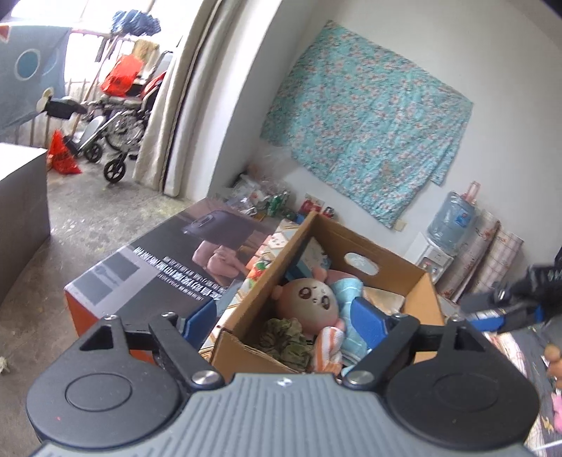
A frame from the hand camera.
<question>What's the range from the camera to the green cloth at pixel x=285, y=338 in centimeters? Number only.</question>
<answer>32.5</answer>
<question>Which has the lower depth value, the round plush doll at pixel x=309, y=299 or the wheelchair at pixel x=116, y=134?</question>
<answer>round plush doll</answer>
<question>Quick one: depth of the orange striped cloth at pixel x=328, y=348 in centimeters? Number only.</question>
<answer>32.3</answer>
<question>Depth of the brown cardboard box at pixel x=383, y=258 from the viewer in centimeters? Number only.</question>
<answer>53.3</answer>
